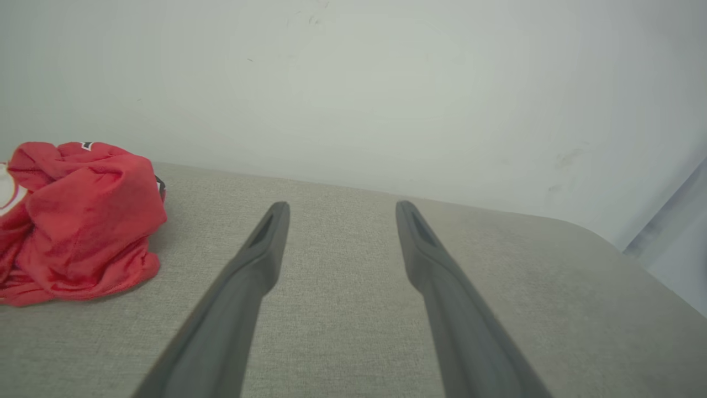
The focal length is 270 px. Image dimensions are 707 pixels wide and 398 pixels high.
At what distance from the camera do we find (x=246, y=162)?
606mm

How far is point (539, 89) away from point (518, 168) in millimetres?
201

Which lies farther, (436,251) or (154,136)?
(154,136)

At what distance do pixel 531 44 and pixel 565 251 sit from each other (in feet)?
1.418

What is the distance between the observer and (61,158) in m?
0.228

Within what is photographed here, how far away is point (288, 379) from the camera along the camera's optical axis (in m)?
0.193

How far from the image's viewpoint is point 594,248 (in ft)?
1.638

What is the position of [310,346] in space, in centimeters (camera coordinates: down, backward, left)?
(12.7, -21.7, 3.3)

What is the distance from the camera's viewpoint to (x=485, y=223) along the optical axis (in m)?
0.471

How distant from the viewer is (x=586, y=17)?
0.545 meters

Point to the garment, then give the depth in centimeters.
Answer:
(78, 221), 18.8 centimeters

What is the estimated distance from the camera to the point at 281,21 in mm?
484

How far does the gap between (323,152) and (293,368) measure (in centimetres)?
47.3

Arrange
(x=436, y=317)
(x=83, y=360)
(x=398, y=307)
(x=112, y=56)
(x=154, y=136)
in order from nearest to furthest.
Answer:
(x=436, y=317) → (x=83, y=360) → (x=398, y=307) → (x=112, y=56) → (x=154, y=136)

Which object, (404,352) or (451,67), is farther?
(451,67)

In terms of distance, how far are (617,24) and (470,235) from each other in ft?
2.017

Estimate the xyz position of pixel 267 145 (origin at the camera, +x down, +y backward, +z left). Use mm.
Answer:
(-99, -593, 184)

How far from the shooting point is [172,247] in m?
0.270
